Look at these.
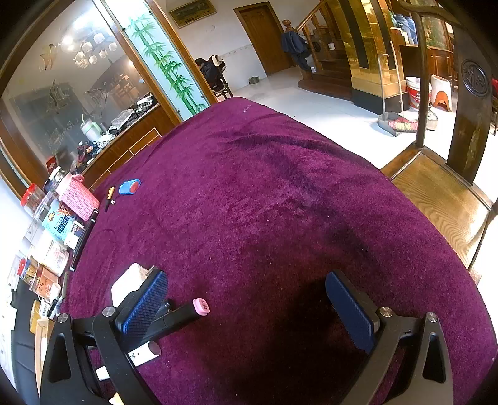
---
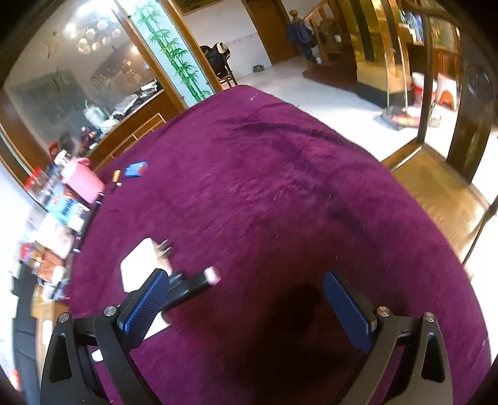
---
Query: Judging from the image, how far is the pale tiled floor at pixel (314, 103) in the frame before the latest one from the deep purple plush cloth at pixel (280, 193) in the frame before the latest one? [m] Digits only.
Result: 2.341
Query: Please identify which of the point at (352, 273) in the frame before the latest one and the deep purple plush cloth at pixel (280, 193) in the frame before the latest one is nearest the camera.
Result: point at (352, 273) in the frame before the latest one
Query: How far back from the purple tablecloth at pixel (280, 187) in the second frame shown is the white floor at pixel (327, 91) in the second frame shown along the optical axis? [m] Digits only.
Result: 1.652
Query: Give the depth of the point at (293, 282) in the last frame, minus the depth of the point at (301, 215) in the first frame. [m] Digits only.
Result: -0.024
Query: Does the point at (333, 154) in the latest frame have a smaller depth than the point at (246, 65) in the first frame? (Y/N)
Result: Y
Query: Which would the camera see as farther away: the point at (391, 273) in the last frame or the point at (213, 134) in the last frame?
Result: point at (213, 134) in the last frame
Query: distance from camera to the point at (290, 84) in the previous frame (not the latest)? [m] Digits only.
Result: 2.759
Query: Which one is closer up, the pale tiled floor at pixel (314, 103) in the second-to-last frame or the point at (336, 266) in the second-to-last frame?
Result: point at (336, 266) in the second-to-last frame
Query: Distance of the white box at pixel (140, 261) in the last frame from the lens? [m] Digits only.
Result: 0.171
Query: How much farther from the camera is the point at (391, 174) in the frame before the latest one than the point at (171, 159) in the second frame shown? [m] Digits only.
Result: 0.095
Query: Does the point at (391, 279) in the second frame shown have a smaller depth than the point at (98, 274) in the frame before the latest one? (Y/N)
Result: Y
